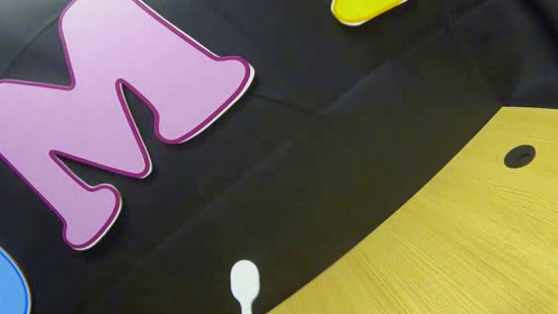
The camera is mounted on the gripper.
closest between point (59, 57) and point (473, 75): Point (59, 57)
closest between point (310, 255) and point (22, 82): Point (22, 82)
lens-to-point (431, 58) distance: 0.42 m
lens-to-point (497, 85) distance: 0.45 m
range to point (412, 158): 0.45 m
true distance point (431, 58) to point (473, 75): 0.09 m
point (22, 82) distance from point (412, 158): 0.57 m
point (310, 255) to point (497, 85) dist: 0.47 m
